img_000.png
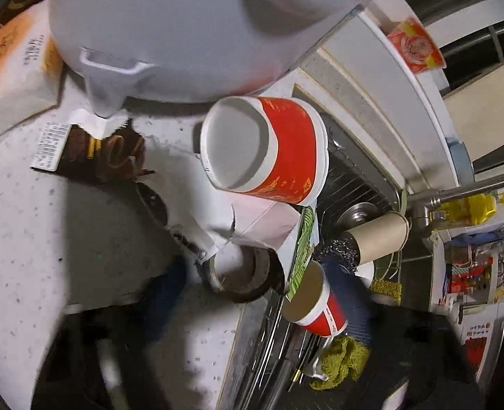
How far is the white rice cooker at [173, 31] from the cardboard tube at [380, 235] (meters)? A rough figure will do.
roughly 0.31 metres
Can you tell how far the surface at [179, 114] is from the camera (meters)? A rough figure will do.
roughly 0.14 metres
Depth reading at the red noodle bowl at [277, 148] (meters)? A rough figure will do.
roughly 0.11 metres
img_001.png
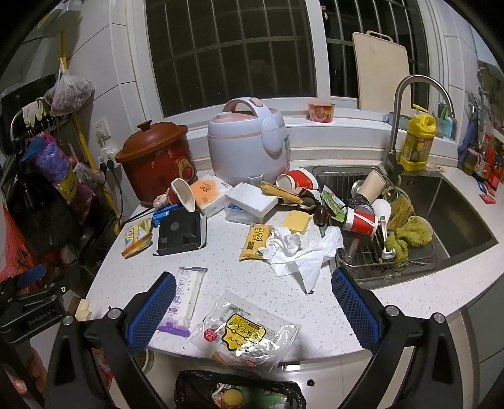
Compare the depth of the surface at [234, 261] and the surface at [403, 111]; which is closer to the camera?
the surface at [234, 261]
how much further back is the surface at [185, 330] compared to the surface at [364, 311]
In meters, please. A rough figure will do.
roughly 0.18 metres
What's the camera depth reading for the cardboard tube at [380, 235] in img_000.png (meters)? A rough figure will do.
roughly 0.26 metres
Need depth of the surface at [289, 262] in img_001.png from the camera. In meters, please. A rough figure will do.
roughly 0.32 metres
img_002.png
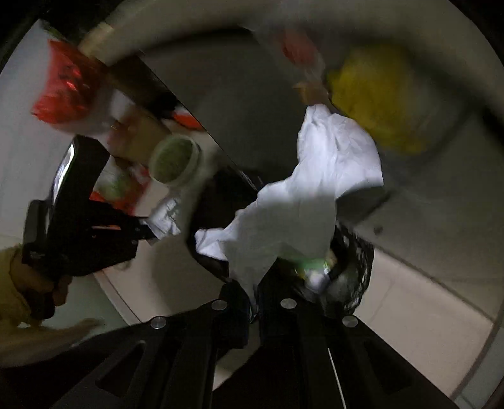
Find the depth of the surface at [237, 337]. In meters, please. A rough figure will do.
roughly 0.06 metres
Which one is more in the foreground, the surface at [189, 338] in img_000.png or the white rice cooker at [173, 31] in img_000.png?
the white rice cooker at [173, 31] in img_000.png
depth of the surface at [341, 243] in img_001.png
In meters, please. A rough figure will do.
roughly 0.32 metres
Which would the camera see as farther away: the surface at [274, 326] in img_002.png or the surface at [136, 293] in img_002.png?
the surface at [136, 293] in img_002.png
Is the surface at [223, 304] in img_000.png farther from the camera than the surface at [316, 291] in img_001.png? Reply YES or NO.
NO
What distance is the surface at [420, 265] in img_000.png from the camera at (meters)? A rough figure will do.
roughly 0.48 metres
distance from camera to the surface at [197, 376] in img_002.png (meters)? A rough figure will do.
roughly 0.04 metres
